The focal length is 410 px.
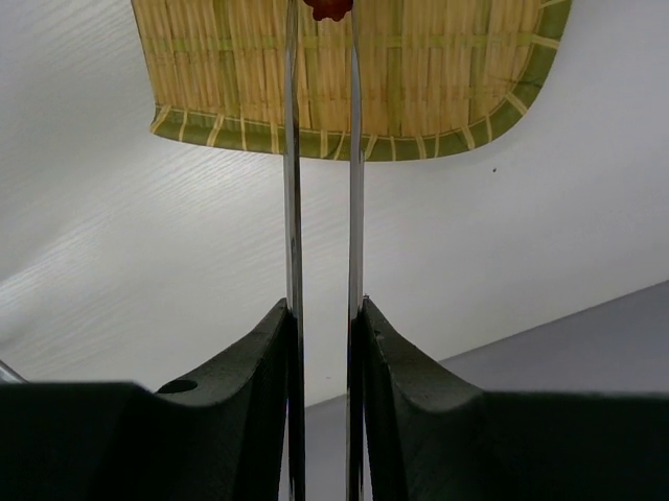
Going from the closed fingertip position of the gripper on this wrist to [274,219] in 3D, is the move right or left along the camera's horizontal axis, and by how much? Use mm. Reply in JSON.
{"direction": "left", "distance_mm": 37}

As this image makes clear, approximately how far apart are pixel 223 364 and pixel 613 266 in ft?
1.07

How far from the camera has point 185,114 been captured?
8.38 inches

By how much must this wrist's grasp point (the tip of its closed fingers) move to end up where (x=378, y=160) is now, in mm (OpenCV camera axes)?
(28, -71, 75)

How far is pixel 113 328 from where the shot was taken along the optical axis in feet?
1.05

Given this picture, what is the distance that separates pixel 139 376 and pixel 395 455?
1.134 feet

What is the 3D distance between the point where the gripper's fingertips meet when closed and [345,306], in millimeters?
173

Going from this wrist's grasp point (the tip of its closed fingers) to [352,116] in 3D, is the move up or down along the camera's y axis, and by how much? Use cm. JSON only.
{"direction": "up", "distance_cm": 9.6}

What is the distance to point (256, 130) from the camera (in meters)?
0.22

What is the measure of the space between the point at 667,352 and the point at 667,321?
0.092 feet

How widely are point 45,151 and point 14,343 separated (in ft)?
0.57

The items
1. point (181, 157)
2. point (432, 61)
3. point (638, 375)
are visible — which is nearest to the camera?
point (432, 61)

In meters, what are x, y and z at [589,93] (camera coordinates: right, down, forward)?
(0.153, -0.097, 0.244)

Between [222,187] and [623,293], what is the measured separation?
321mm

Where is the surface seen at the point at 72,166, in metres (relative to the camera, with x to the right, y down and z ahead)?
(-0.163, -0.055, 0.253)

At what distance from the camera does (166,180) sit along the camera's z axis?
0.853ft

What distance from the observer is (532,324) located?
0.34 meters

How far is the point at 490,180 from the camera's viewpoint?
0.887 feet

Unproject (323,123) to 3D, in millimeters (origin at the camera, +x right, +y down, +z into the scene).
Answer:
(-6, -71, 223)

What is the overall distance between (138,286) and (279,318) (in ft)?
0.73

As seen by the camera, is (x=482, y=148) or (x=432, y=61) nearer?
(x=432, y=61)

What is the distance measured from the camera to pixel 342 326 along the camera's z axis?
329 mm

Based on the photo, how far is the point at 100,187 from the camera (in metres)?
0.26

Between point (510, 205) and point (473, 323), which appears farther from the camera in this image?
point (473, 323)

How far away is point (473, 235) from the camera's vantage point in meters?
0.29

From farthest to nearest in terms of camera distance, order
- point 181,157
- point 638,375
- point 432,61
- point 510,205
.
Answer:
point 638,375, point 510,205, point 181,157, point 432,61

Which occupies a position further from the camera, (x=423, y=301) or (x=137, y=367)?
(x=137, y=367)
